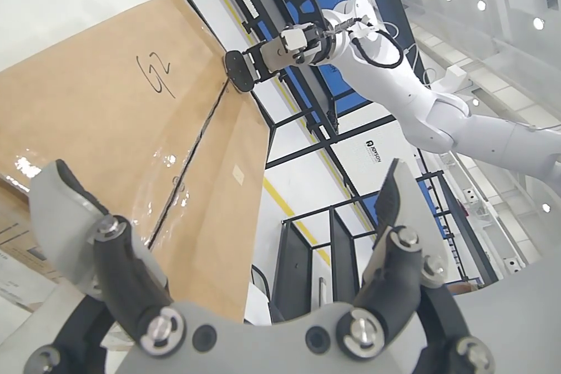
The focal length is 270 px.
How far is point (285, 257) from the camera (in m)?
1.742
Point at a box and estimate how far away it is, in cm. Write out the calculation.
Position in the image: (124, 100)
Edge pixels: (51, 47), (199, 298)
Span in pixels = sqrt((199 - 51)**2 + (298 - 47)**2) = 291 px
Real span ~ 19.4 cm
Distance from the camera = focal length * real span / span in pixels = 270 * 19.4 / 291 = 18.0 cm
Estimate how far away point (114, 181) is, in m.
0.163
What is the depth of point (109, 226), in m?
0.078
